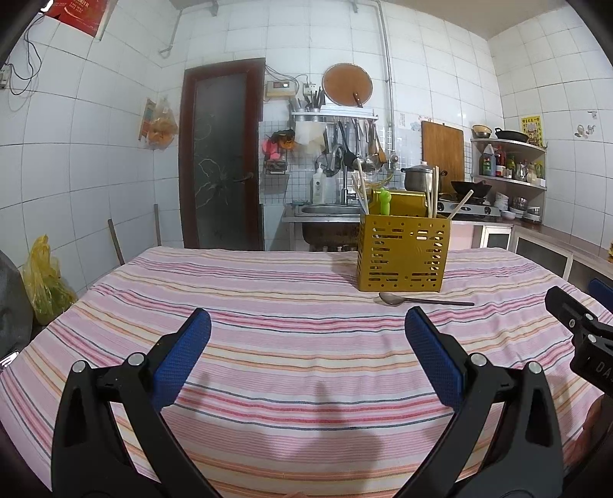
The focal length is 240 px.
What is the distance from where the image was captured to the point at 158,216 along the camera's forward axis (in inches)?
63.87

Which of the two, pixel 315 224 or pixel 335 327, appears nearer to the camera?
pixel 335 327

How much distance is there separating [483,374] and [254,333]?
0.258m

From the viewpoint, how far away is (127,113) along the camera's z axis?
1058 mm

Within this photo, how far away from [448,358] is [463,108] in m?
2.301

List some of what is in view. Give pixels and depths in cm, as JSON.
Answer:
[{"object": "pink striped tablecloth", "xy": [268, 345], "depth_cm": 25.1}]

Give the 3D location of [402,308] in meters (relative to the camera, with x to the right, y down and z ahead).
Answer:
(0.140, 0.094, 0.318)

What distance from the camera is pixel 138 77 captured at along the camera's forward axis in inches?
41.14

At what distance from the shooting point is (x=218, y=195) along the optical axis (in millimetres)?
1646

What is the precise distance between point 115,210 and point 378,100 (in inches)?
77.49

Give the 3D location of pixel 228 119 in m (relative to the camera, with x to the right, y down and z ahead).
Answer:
(-0.571, -0.908, 1.489)

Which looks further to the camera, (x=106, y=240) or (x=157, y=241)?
(x=157, y=241)

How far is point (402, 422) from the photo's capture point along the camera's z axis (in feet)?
0.467

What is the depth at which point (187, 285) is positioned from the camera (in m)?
0.374

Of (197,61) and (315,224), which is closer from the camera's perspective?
(315,224)

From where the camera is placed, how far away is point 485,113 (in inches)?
58.64

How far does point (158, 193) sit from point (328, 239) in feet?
4.564

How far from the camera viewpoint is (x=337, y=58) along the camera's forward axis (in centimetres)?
136.9
